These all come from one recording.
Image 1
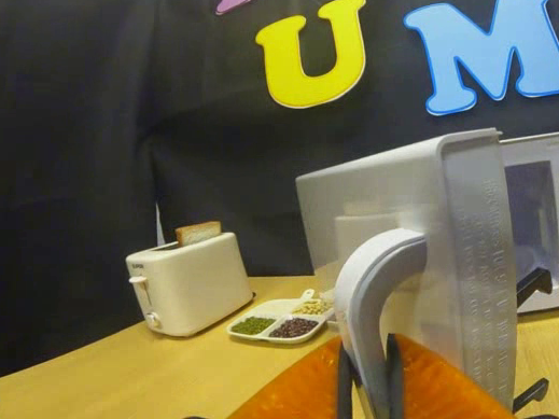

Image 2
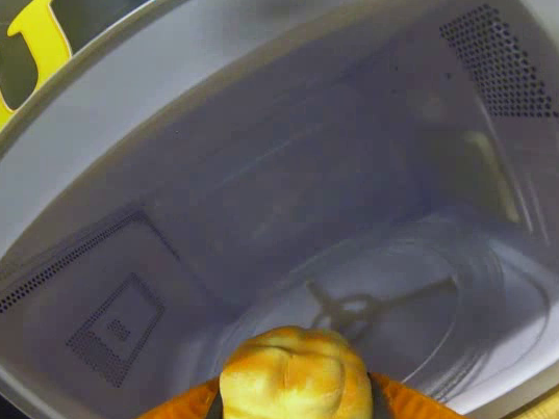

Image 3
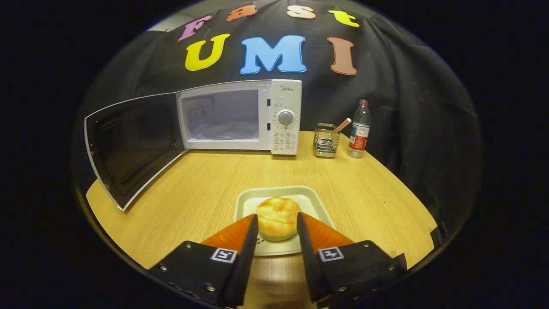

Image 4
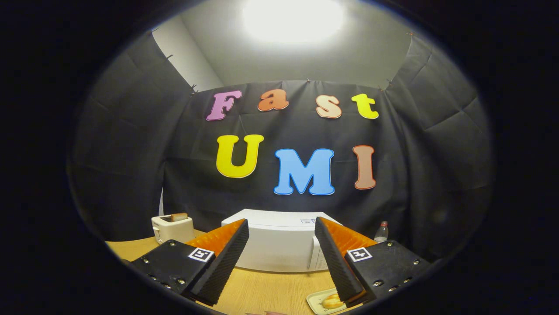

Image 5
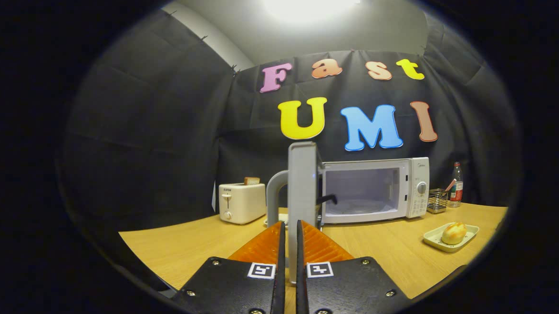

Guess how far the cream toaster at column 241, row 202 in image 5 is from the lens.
Approx. 51.7 centimeters.

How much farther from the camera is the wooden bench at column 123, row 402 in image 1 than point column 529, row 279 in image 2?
19.6 centimeters.

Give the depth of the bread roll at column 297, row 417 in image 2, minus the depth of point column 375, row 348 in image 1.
-2.4 centimeters.

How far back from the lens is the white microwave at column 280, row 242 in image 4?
Approx. 37.0 centimeters.

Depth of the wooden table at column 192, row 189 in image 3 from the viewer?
Approx. 28.5 centimeters.

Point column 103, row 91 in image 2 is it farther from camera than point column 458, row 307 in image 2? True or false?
False.

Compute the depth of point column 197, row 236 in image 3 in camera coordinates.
Approx. 17.6 centimeters.

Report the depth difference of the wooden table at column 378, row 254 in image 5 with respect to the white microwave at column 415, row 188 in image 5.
Approx. -12.2 centimeters.

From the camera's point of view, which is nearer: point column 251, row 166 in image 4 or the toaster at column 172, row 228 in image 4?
The toaster at column 172, row 228 in image 4.

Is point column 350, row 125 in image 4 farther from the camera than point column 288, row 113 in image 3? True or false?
True.

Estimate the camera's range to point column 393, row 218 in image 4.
Approx. 59.9 centimeters.

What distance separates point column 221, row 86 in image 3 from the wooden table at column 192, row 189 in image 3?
Approx. 31.1 centimeters.

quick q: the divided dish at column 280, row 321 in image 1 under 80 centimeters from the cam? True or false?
True.

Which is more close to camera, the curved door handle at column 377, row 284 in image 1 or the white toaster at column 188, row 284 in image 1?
The curved door handle.

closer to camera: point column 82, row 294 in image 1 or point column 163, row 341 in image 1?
Point column 163, row 341 in image 1.

